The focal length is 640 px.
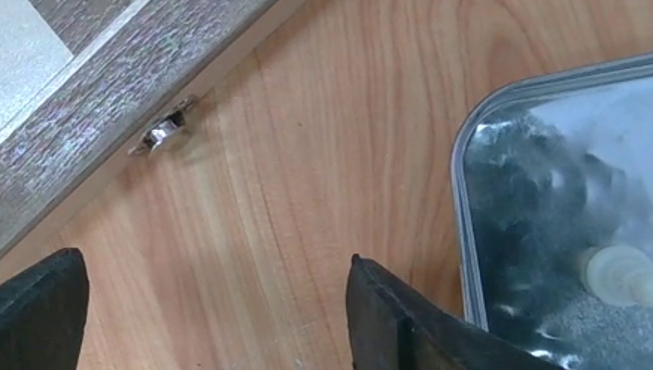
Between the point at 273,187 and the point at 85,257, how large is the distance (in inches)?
2.51

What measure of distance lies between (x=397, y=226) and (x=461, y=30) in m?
0.058

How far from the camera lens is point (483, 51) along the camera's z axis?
188 millimetres

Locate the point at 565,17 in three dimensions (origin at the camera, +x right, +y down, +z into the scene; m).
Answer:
(0.065, -0.046, 0.187)

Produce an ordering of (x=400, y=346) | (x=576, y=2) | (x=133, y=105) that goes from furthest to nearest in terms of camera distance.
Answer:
(x=576, y=2), (x=133, y=105), (x=400, y=346)

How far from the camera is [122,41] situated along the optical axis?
167 millimetres

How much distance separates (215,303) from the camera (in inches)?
7.58

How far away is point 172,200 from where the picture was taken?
19.2cm

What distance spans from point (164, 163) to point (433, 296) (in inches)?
3.49

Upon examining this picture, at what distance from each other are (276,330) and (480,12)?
0.109 m

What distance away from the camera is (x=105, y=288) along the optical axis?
19.4 centimetres

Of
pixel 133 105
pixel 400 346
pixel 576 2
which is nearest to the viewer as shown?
pixel 400 346

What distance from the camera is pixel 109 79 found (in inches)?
6.58

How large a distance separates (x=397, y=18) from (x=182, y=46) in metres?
0.063

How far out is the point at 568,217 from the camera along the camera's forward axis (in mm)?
183

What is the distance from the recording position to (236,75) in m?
0.191

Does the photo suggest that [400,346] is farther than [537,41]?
No

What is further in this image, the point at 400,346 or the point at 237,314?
the point at 237,314

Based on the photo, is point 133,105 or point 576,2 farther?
point 576,2

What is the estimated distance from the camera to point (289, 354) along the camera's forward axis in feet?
0.630

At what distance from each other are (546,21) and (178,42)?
10.2 centimetres

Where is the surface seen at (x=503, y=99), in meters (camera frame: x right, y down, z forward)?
(0.045, -0.022, 0.176)

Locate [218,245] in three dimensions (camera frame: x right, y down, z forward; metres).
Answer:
(-0.033, 0.018, 0.192)
